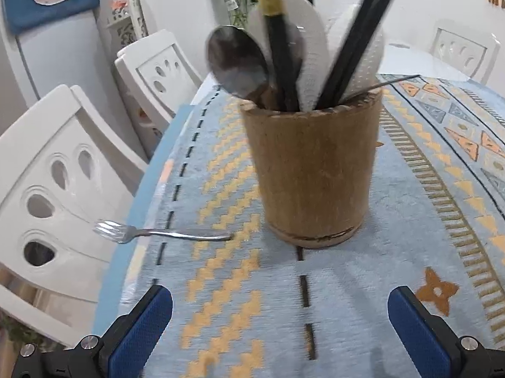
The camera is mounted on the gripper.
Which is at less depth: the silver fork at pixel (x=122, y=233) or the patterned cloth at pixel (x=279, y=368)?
patterned cloth
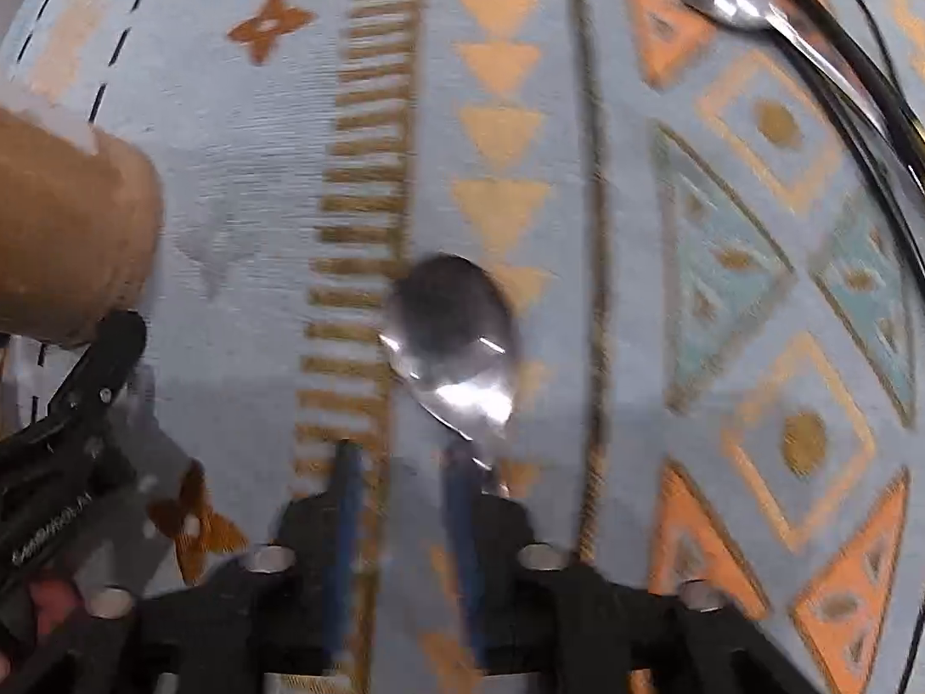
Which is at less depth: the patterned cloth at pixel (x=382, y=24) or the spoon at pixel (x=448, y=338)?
spoon
